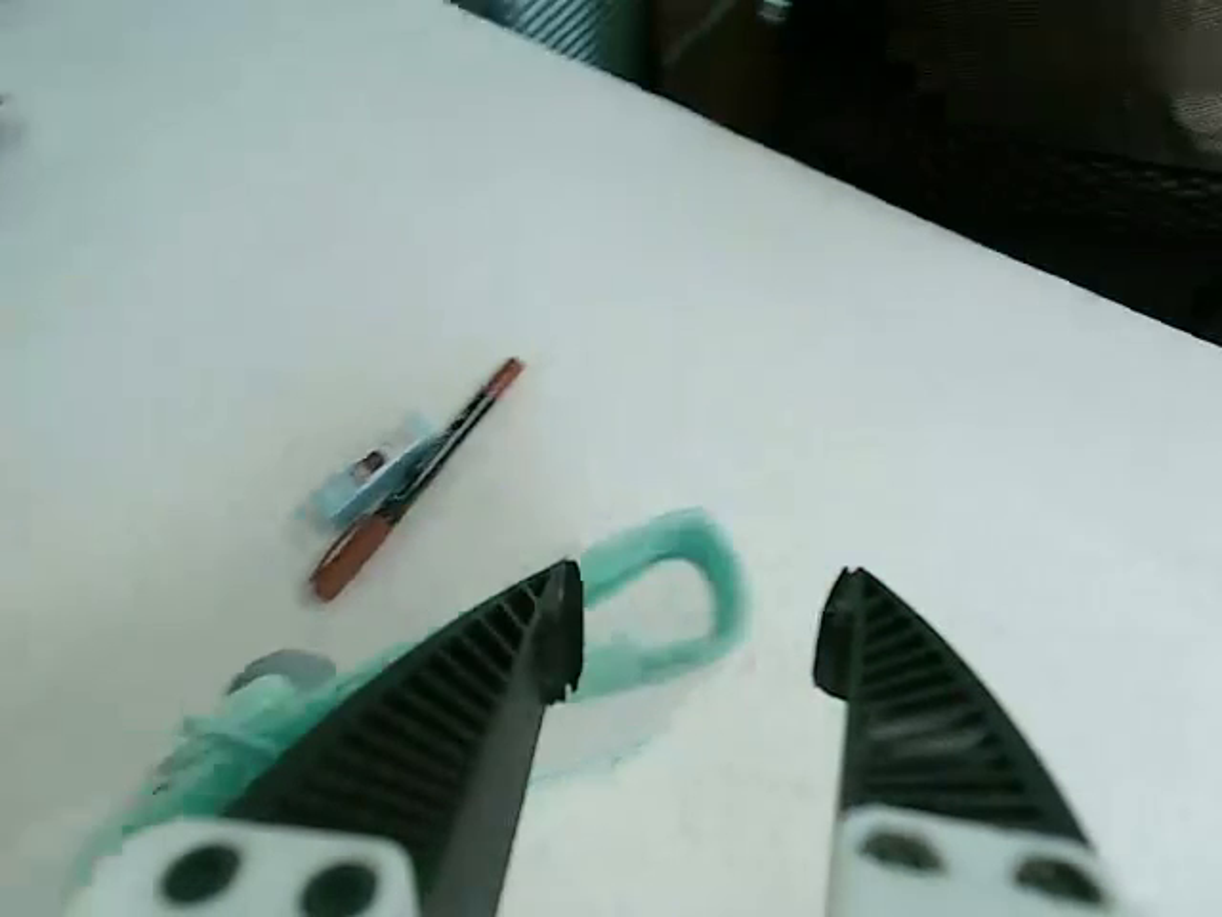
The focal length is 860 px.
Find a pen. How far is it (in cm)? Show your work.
Position in the image: (367, 533)
Edges: (315, 595), (507, 359)
Size in the image = sqrt((507 - 315)^2 + (595 - 359)^2) = 304 px
Real size: about 14.1 cm
Depth = focal length * real size / size in the image = 860 * 14.1 / 304 = 39.9 cm
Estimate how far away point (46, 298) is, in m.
0.453
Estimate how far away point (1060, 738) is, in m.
0.355
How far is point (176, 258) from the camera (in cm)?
46.6
